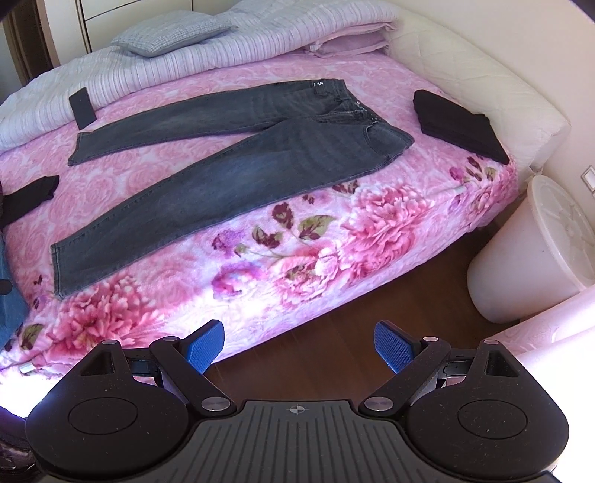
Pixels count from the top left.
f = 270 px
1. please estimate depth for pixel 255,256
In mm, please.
490 mm
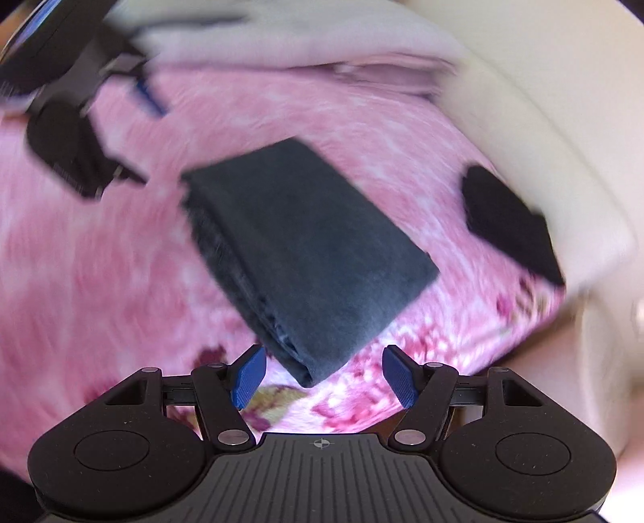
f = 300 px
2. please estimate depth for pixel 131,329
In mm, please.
286 mm
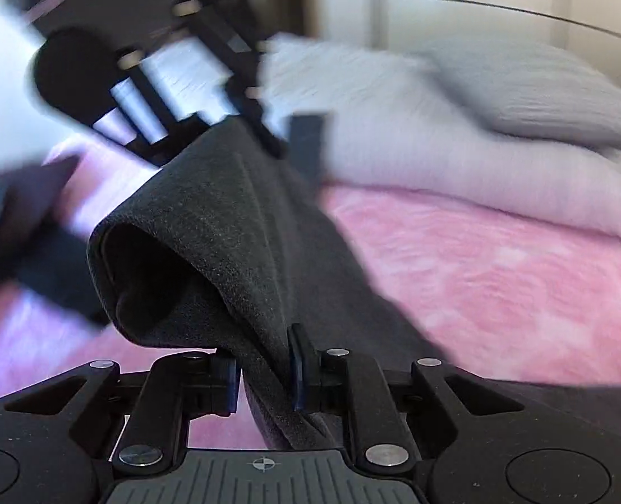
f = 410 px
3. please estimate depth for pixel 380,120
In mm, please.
611 mm
